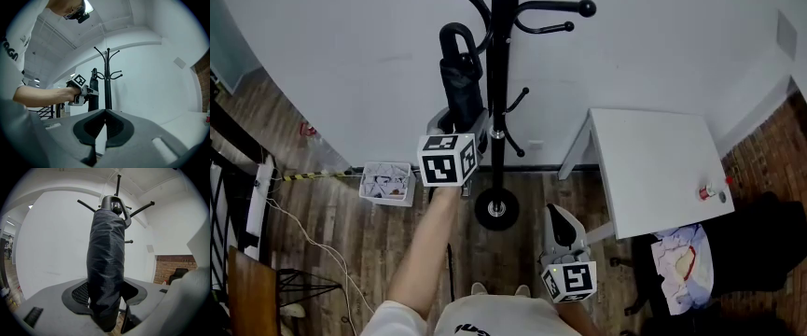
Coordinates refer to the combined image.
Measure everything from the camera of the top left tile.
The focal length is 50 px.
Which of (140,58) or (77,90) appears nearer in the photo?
(77,90)

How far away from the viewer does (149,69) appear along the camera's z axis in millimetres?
602

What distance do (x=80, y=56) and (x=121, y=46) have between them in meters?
1.35

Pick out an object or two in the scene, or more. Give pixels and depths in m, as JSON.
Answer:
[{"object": "stand", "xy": [107, 82], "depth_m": 0.425}, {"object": "umbrella", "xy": [93, 103], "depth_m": 0.307}]

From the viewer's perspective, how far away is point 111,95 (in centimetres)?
71.7

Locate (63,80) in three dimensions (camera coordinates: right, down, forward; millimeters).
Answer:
(-3655, -292, 3567)

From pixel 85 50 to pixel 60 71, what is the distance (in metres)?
1.99

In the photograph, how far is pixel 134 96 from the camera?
0.59m

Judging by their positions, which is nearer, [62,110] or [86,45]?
[86,45]

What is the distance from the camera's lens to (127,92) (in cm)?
64.3

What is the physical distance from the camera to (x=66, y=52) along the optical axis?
2.32 m

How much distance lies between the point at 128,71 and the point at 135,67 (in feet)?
0.41

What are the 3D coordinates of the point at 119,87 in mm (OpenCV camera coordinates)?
(205, 72, 710)

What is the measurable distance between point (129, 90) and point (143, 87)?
0.20 metres

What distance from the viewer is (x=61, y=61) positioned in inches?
106.43

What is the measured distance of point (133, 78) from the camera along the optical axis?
2.201 ft

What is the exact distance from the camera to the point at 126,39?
92.4 cm

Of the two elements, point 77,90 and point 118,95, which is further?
point 118,95
